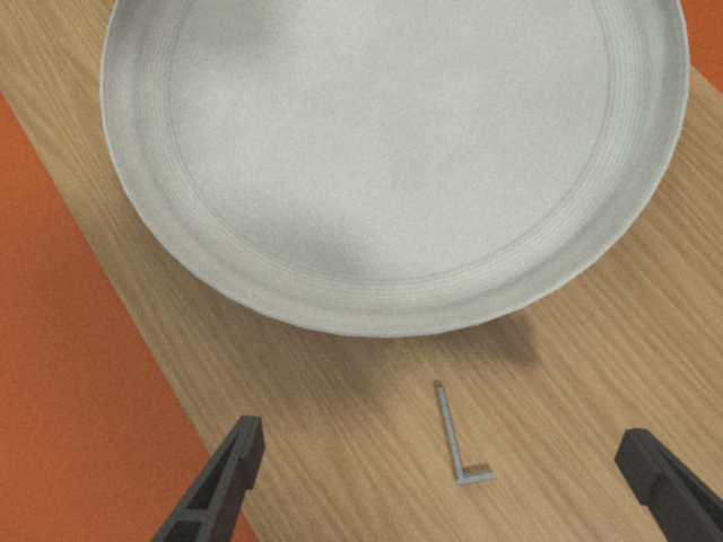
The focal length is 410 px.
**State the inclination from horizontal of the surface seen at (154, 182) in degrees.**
24

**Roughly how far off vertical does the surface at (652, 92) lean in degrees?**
65

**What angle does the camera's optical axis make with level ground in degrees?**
79

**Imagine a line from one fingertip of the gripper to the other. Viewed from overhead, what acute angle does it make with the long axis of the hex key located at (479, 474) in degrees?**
77

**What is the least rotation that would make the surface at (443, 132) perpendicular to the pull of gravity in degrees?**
0

